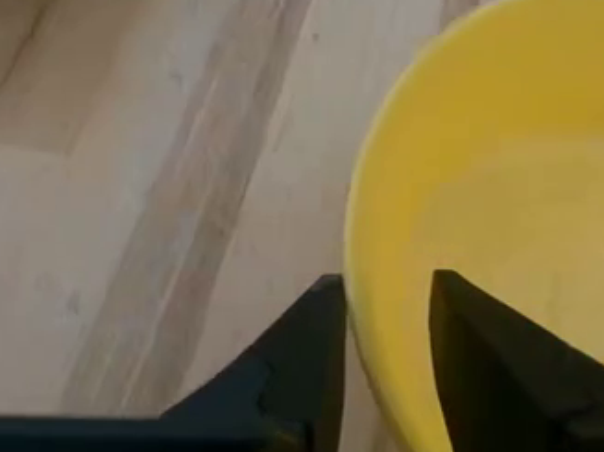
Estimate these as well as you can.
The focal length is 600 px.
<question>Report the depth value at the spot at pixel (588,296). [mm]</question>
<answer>137 mm or so.</answer>
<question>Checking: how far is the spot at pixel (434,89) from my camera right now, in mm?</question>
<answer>It's 120 mm away.</answer>
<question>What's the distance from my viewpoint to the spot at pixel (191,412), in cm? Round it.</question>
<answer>Roughly 6 cm from the viewpoint.</answer>
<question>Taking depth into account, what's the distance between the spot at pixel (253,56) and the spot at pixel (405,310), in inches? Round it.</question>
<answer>I get 3 in.</answer>
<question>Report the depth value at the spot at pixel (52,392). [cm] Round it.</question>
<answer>Maybe 14 cm.</answer>
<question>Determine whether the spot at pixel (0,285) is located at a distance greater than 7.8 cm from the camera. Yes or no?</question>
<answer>Yes.</answer>
